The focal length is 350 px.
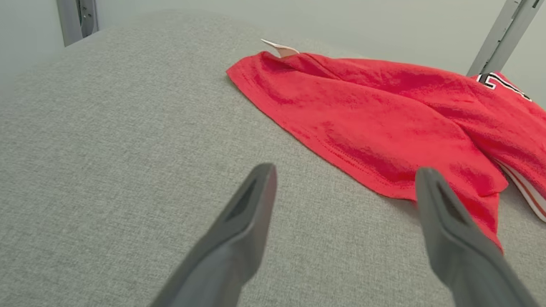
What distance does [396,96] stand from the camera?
31.2 cm

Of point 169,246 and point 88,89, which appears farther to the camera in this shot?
point 88,89

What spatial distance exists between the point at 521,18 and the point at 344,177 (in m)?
0.771

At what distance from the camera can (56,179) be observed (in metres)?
0.248

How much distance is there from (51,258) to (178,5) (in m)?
0.844

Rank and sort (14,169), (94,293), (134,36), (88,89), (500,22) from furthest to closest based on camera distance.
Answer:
(500,22) → (134,36) → (88,89) → (14,169) → (94,293)

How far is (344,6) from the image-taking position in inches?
32.65

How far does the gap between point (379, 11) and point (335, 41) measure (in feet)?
0.419

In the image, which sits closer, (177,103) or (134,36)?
(177,103)

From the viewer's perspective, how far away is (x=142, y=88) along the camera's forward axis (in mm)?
338

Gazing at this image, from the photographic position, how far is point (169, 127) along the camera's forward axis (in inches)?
11.74

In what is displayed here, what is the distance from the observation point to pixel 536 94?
0.811 metres

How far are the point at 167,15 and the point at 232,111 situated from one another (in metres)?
0.255

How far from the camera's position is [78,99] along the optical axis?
1.038ft

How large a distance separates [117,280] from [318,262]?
0.382ft

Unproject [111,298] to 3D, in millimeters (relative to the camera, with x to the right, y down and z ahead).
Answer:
(-86, 79, 202)

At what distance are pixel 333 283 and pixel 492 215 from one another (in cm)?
13.7

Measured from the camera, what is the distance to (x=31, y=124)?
0.943 feet

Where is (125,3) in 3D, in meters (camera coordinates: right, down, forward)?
(-0.370, -0.383, 0.959)

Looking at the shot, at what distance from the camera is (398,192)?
0.266 metres

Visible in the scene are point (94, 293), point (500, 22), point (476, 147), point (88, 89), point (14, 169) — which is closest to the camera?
point (94, 293)

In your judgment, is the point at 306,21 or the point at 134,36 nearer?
the point at 134,36

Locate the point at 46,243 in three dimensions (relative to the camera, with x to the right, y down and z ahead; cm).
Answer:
(-12.8, 5.2, 21.8)
